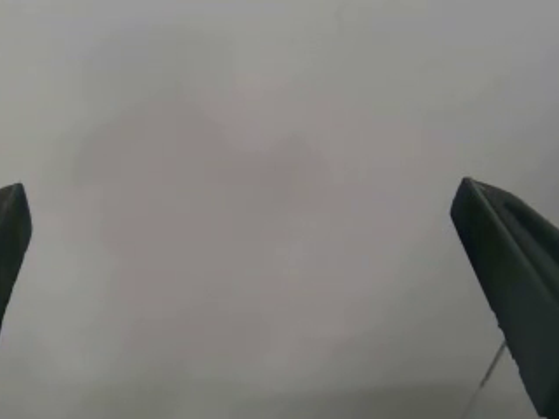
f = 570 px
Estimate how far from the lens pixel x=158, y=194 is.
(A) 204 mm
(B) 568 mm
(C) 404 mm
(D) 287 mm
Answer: D
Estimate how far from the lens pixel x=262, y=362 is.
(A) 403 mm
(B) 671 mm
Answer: A
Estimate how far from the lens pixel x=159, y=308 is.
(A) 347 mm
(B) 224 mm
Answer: A
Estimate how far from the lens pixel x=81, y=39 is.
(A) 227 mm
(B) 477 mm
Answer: A
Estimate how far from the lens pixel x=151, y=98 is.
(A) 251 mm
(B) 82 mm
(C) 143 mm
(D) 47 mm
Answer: A
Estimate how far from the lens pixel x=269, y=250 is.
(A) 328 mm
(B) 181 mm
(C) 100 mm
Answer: A
